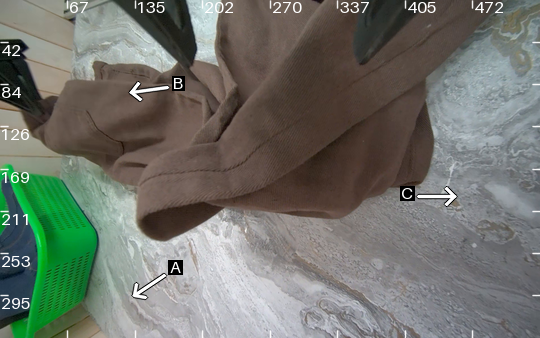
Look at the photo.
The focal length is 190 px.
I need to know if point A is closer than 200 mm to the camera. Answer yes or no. No
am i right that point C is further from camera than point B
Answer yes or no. No
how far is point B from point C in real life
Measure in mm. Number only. 423
